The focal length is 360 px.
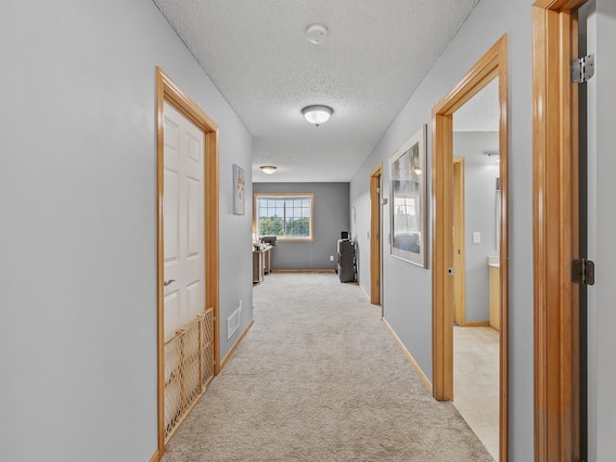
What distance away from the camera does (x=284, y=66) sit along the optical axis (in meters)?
2.67

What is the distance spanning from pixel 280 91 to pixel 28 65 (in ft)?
7.38

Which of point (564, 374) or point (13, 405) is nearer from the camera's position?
point (13, 405)

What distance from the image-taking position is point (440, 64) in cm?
244

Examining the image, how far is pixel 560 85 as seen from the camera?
1.30m

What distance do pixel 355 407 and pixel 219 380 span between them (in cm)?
114

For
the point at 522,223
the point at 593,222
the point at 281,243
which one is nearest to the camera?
the point at 593,222

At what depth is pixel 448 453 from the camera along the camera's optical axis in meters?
1.91

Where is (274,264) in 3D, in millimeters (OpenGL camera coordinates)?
(-881, -895, -9728)

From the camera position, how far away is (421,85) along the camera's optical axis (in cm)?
288

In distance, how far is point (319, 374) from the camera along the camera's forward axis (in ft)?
9.79

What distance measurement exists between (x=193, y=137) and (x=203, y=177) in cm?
35

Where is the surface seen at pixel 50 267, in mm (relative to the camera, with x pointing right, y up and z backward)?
(-838, -118, -1200)

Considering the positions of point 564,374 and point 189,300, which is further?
point 189,300

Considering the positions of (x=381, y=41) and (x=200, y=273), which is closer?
(x=381, y=41)

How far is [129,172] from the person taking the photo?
1.68 metres

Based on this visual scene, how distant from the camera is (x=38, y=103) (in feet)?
3.76

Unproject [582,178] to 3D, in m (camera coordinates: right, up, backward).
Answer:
(1.05, 0.20, -1.32)

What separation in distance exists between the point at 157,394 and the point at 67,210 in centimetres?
115

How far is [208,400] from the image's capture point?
2.57m

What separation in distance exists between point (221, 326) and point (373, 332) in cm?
185

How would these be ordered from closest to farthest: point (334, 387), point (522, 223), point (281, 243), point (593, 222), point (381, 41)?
point (593, 222) < point (522, 223) < point (381, 41) < point (334, 387) < point (281, 243)

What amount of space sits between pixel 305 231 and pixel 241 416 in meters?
7.57
